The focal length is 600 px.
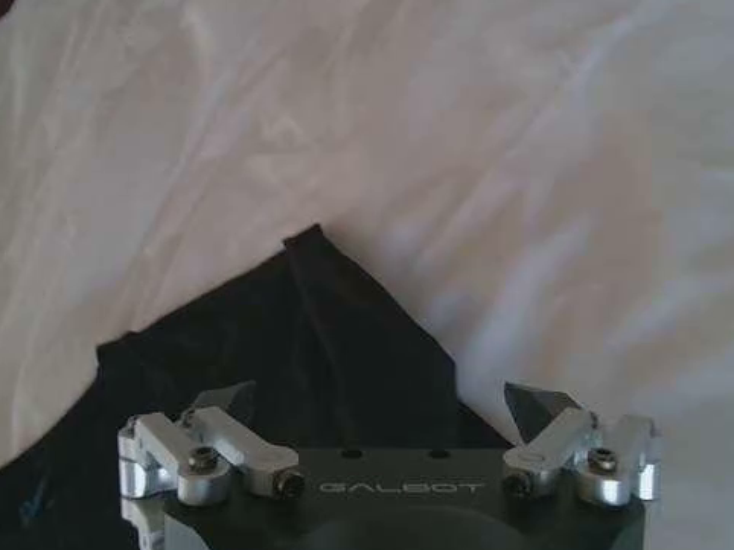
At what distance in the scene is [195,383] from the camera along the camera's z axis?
1.178 ft

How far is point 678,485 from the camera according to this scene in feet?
0.669

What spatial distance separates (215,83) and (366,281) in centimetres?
30.8

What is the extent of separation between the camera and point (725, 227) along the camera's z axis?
230 mm

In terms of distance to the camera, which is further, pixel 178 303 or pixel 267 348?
pixel 178 303

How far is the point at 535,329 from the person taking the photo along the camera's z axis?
0.258 metres

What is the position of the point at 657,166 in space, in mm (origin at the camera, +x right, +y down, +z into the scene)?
(124, -46, 256)

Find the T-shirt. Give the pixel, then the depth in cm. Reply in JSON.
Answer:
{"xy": [328, 323], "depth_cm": 32.2}

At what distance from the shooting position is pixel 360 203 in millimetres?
352

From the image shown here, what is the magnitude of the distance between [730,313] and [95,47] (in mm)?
772

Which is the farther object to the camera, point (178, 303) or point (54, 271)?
point (54, 271)

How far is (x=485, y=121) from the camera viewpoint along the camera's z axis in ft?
1.053

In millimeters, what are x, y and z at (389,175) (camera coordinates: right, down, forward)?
(13, -58, 346)

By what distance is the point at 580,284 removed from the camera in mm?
254

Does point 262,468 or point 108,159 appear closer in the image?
point 262,468

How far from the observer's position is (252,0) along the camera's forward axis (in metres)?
0.558

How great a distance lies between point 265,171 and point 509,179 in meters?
0.193

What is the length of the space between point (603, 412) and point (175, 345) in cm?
26.2
